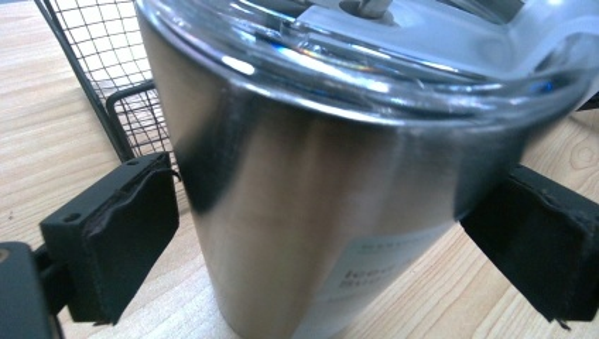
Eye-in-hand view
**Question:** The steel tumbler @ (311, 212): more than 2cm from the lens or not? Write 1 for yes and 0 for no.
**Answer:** 1

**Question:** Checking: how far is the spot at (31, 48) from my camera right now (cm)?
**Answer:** 29.1cm.

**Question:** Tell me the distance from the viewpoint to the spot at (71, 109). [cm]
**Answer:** 24.8cm.

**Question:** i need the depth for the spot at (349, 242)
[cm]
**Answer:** 5.8cm.

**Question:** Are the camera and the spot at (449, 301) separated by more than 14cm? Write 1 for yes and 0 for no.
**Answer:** 1

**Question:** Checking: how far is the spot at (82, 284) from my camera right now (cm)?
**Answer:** 6.2cm.

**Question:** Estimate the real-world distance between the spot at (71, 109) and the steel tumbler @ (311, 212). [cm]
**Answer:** 27.7cm.

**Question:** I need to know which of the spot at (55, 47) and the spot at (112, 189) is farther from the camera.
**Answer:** The spot at (55, 47).

